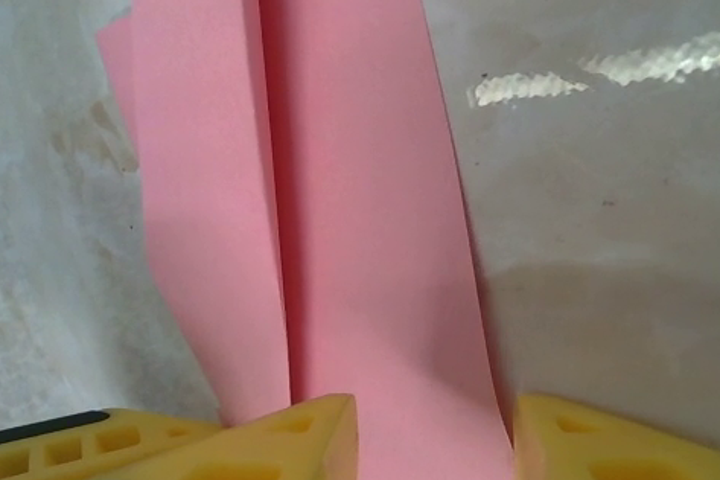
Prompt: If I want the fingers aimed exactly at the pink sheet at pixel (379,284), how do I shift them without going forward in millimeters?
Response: left 10mm, up 13mm

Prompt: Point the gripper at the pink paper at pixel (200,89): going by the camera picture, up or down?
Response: up

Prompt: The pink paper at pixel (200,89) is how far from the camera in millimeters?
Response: 121mm

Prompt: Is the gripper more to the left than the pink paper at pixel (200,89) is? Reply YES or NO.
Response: NO

